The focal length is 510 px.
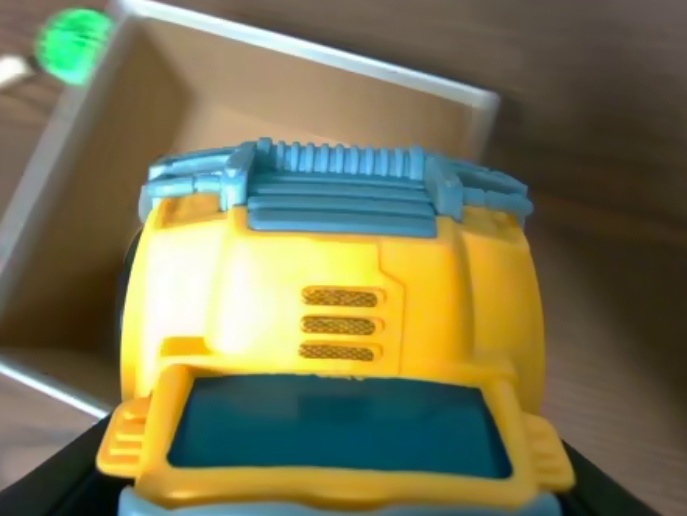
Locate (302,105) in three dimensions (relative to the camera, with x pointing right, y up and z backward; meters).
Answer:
(-0.023, 0.087, -0.285)

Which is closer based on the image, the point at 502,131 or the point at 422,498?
the point at 422,498

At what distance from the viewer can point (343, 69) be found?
0.23m

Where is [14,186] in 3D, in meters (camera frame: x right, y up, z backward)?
(-0.227, 0.049, -0.335)

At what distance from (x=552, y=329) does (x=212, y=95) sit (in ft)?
0.82

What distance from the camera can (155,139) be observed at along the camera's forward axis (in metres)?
0.30

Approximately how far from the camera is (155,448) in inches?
2.34

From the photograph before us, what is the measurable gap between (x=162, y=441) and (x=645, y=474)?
30.2 centimetres

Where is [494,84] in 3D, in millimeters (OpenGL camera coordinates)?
(97, 111, -328)

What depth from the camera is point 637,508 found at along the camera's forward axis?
0.198ft

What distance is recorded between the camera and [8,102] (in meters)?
0.35

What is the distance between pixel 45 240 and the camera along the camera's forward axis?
24.2cm

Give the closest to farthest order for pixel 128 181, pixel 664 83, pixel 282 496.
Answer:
pixel 282 496 < pixel 128 181 < pixel 664 83

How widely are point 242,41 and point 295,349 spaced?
208 mm

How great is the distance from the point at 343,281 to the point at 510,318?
0.03m

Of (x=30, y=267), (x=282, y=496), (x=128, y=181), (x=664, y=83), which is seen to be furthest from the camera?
(x=664, y=83)

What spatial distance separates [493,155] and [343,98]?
0.367 ft

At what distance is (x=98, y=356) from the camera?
0.30 meters

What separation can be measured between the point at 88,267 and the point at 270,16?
209 mm

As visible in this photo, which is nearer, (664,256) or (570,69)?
(664,256)

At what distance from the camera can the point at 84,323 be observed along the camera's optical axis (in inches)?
11.49

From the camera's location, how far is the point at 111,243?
11.78 inches

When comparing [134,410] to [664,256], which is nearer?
[134,410]
